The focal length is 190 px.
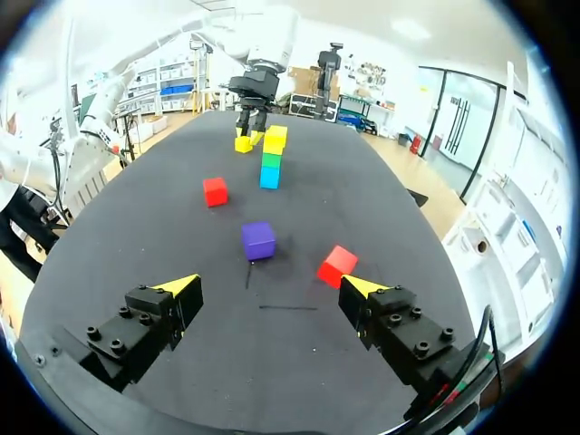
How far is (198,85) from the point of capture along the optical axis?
3.344m

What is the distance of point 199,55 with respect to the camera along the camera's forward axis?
288.4 cm

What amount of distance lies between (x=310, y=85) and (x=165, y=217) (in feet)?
13.130

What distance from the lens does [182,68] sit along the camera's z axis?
10.060 feet

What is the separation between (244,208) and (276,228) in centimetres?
5.9

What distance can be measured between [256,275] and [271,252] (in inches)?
1.26

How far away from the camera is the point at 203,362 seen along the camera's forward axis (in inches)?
4.57

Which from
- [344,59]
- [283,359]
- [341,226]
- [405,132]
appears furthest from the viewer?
[405,132]

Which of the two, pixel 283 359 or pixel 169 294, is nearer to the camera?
pixel 169 294

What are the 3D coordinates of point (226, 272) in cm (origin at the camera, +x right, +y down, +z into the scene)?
(-5.5, 6.5, 19.3)

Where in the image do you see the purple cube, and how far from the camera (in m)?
[258, 240], 0.196 m

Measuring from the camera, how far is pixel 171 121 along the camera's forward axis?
329.6 cm

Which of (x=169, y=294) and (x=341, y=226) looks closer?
(x=169, y=294)

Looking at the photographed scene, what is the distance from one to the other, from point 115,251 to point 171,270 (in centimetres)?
9.6

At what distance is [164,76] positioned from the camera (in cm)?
312.5

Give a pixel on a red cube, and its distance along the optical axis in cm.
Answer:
[336, 265], 17.9 cm

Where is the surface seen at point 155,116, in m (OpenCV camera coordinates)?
(-2.469, -1.914, 2.941)

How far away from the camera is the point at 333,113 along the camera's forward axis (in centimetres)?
324.6

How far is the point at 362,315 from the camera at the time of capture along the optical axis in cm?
7.3
